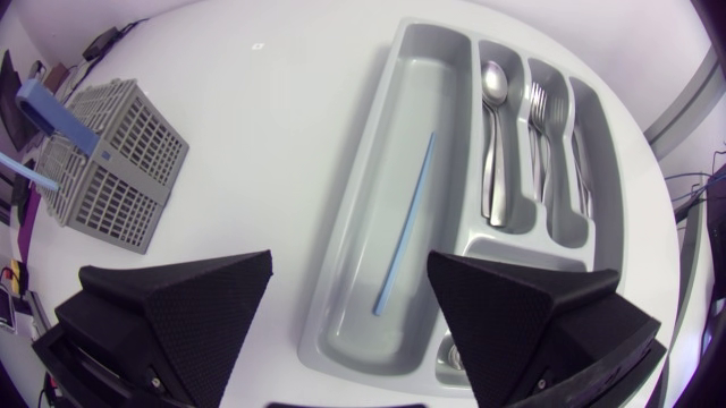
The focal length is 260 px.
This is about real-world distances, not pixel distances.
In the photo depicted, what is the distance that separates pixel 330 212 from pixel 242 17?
44.7 cm

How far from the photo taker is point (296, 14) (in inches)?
14.59

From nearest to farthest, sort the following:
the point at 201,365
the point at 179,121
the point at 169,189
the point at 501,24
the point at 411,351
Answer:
1. the point at 201,365
2. the point at 411,351
3. the point at 169,189
4. the point at 179,121
5. the point at 501,24

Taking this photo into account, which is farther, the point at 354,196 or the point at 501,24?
the point at 501,24

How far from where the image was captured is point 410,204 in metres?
0.220

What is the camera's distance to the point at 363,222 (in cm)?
20.9

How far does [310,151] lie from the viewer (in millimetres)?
249

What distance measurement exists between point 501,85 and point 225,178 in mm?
327

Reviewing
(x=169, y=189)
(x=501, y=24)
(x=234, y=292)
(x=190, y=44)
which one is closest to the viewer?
(x=234, y=292)

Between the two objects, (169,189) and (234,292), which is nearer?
(234,292)

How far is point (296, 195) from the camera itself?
0.758 ft

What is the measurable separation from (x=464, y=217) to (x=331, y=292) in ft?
0.341

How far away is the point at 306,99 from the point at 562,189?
29.7 cm

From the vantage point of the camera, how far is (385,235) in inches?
8.28

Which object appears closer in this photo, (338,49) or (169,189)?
(169,189)

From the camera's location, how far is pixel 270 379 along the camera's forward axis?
0.546ft

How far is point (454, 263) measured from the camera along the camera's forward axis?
3.18 inches

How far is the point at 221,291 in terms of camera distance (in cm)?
6.4

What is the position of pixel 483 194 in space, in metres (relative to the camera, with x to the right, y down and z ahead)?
(0.120, 0.003, 0.216)

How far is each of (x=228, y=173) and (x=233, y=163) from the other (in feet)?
0.040

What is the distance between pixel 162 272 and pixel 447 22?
1.524ft

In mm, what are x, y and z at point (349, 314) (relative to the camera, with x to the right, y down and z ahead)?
(-2, 97, 186)

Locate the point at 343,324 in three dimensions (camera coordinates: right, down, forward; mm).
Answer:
(-7, 105, 183)
